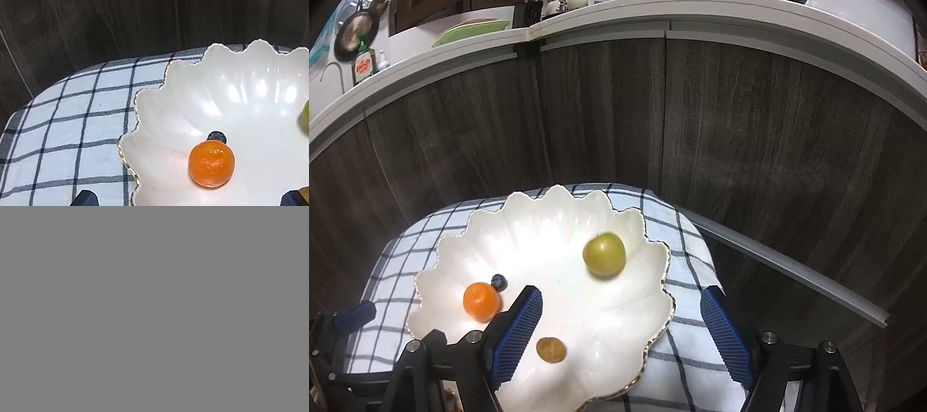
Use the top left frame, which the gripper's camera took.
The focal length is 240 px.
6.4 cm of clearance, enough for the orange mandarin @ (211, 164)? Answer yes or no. yes
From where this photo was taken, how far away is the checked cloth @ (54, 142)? roughly 28.2 cm
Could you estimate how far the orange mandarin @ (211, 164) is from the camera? roughly 20.9 cm
